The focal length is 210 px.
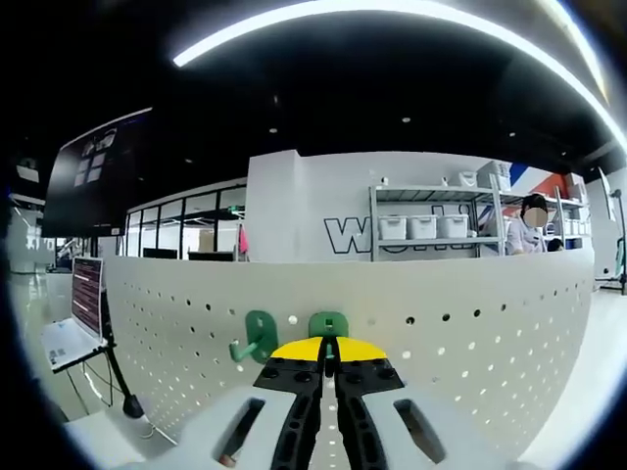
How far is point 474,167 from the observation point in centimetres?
236.3

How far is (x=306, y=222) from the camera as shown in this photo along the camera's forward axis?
270.1 cm

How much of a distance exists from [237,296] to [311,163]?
2887 millimetres

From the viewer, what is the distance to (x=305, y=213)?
8.884 ft

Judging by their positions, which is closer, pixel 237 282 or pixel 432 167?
pixel 237 282

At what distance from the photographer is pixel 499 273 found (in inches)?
4.24

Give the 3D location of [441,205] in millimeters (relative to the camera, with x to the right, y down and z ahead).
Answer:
(1554, -477, 2433)

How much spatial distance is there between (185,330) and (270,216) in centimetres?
250.5

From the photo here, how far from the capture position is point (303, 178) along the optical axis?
276.2cm

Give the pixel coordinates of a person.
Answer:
(534, 236)

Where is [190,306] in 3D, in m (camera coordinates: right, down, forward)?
(-0.119, 0.059, 0.149)

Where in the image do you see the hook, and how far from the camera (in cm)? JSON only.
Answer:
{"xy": [257, 336], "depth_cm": 13.5}

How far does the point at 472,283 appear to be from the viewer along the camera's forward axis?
11.2 cm

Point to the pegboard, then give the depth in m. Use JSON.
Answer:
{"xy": [471, 343], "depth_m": 0.108}

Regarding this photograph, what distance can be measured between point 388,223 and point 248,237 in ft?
5.70

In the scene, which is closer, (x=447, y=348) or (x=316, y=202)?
(x=447, y=348)

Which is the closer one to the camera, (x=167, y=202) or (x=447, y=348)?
(x=447, y=348)

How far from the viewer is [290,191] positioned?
2.56m

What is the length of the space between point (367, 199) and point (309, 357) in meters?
2.64

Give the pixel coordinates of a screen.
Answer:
(87, 294)

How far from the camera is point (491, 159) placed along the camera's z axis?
238.7 cm
